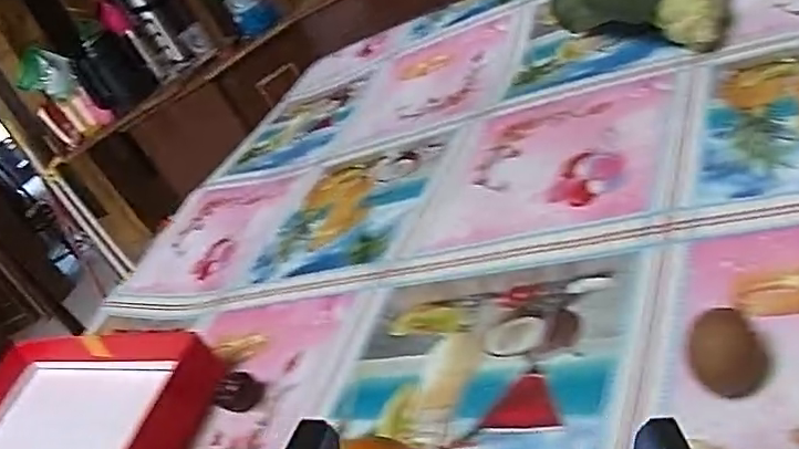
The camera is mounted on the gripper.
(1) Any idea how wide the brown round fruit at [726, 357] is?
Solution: approx. 22 mm
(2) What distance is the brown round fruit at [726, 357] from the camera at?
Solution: approx. 182 mm
